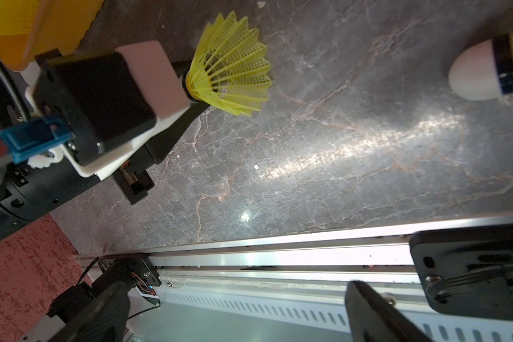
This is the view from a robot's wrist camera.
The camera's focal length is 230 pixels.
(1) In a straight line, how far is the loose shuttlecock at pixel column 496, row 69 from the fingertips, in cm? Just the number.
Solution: 15.1
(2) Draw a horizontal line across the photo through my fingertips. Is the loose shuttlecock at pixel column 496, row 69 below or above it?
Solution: above
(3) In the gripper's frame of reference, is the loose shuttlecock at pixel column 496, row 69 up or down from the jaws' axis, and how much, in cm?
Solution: 7.8 up
